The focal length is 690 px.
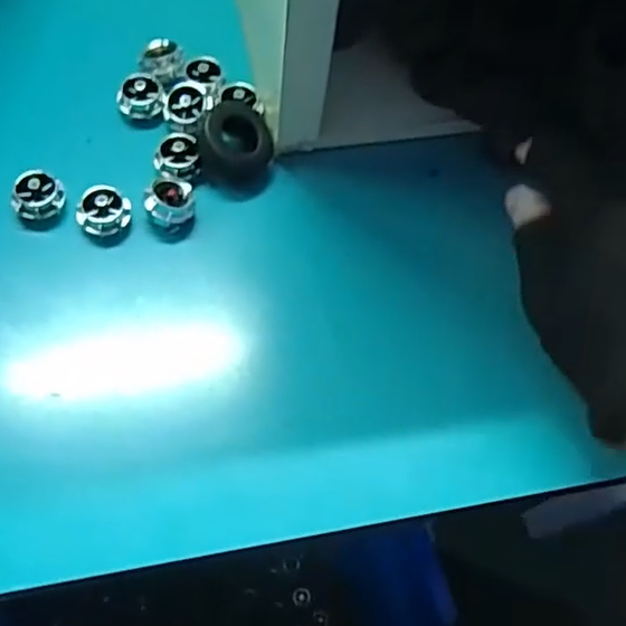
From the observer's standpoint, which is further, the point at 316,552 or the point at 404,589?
the point at 316,552

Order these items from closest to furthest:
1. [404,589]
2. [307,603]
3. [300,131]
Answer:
[300,131], [404,589], [307,603]

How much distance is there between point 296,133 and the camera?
1.166 ft

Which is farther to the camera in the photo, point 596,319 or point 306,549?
point 306,549

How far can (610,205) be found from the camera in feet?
0.919

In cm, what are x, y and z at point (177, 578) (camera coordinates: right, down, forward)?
(-17.6, 34.4, 86.2)

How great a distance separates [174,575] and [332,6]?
2.489 ft

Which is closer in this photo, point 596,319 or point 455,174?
point 596,319

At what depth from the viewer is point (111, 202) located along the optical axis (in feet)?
1.106

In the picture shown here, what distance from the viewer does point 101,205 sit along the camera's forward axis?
335 millimetres

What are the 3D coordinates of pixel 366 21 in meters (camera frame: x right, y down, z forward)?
(0.027, -0.157, 0.390)

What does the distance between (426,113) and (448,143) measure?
0.021m

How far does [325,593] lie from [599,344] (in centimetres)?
71.8

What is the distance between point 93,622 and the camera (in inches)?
33.45

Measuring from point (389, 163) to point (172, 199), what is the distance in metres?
0.121

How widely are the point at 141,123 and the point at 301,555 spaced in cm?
67.2

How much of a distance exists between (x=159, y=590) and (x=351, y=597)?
0.832 ft

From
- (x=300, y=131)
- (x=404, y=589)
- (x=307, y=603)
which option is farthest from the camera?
(x=307, y=603)

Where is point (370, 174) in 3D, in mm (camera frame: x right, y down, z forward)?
(30, -73, 382)

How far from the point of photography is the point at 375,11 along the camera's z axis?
15.36 inches

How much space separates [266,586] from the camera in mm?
872

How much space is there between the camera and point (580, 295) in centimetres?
28.1

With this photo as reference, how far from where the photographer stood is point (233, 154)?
0.357 metres
